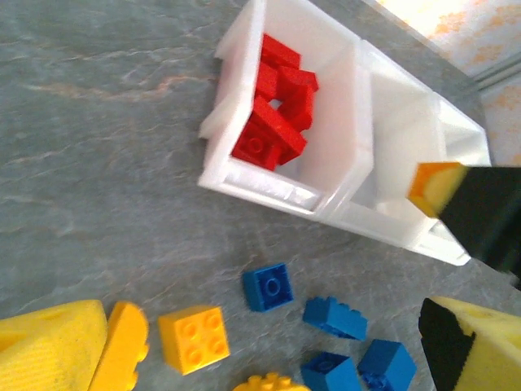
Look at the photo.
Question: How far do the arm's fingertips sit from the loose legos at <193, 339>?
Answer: 122 millimeters

